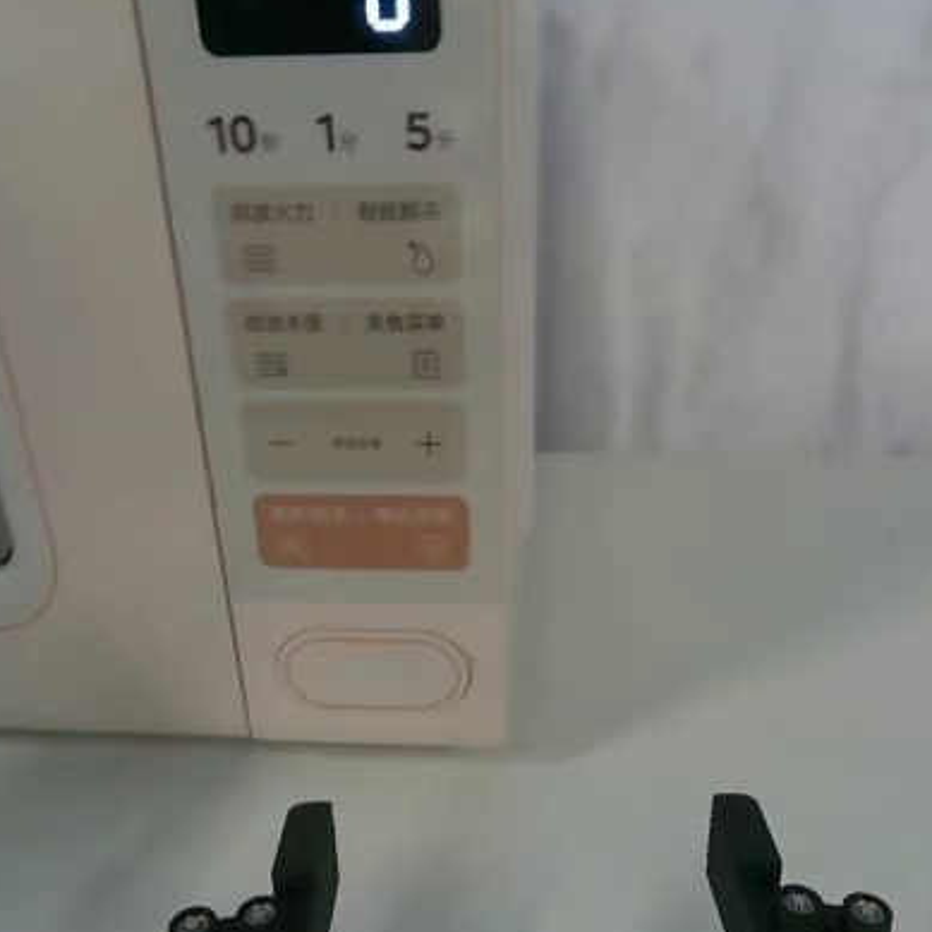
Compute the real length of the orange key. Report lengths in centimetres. 5.8 cm
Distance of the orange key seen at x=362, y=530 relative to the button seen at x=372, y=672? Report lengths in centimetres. 4.7 cm
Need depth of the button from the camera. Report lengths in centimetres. 27.7 cm
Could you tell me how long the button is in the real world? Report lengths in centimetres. 5.8 cm
